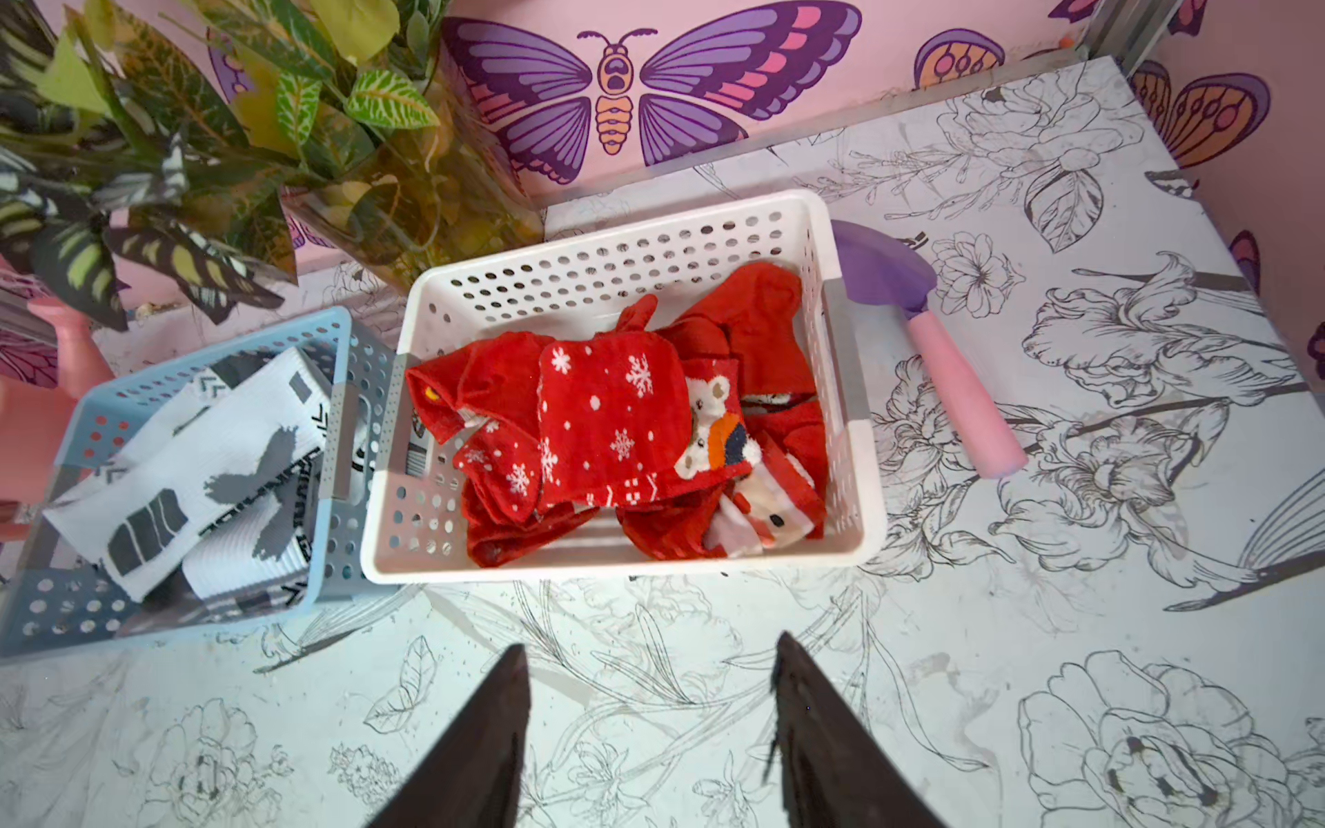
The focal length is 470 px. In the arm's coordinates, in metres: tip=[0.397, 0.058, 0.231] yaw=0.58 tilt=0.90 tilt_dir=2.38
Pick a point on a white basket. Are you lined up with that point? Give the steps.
White basket: at (559, 288)
Spot straight below the gripper: (750, 639)
Offset right in the picture ≈ -0.124 m
Offset up in the picture ≈ 0.230 m
Picture right, in the arm's axes = (cos(yaw), sin(yaw)) = (cos(0.58), sin(0.58)) = (0.836, 0.548)
Picture up, in the arm's axes = (-sin(yaw), cos(yaw)) = (-0.548, 0.836)
Move = offset right * picture right + offset up * picture up = -0.124 * (0.836, 0.548) + 0.230 * (-0.548, 0.836) = (-0.230, 0.124) m
New position = tip + move = (0.397, 0.058) + (-0.230, 0.124) = (0.167, 0.182) m
Length of the move = sqrt((-0.230)^2 + 0.124^2) = 0.261 m
Lined up (within 0.02 m)? 0.261 >= 0.02, so no
